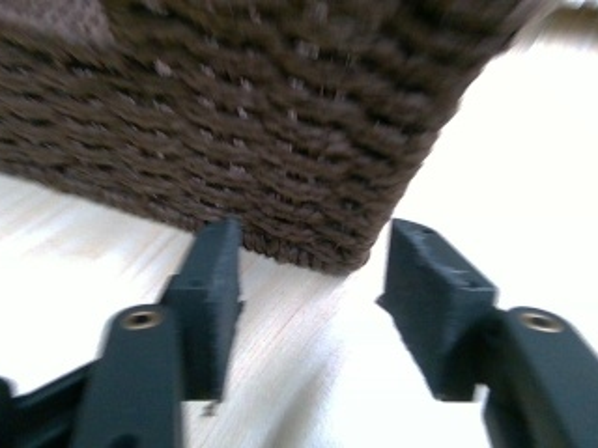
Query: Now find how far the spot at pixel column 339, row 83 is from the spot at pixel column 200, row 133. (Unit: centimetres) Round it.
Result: 5
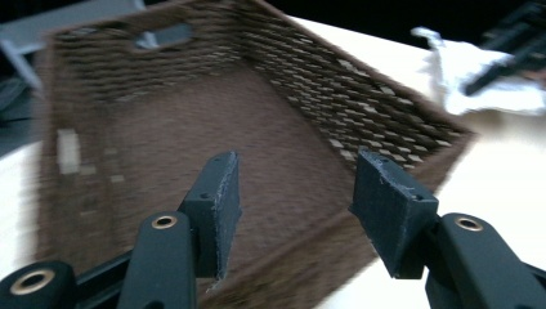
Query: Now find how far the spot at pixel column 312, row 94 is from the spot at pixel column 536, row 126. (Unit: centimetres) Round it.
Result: 30
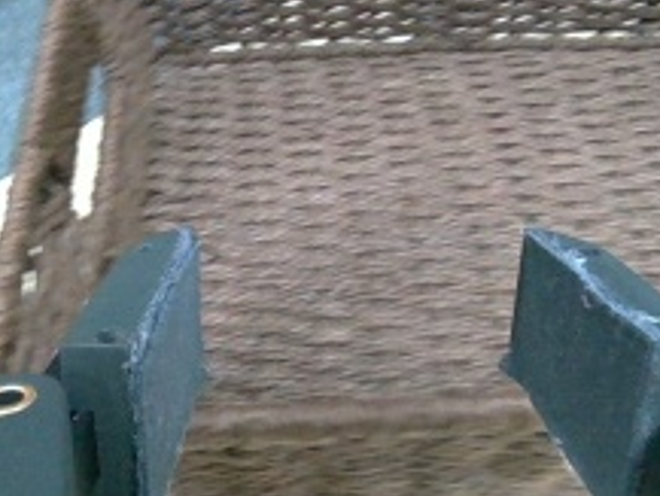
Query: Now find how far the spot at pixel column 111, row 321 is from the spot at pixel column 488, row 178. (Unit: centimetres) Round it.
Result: 28
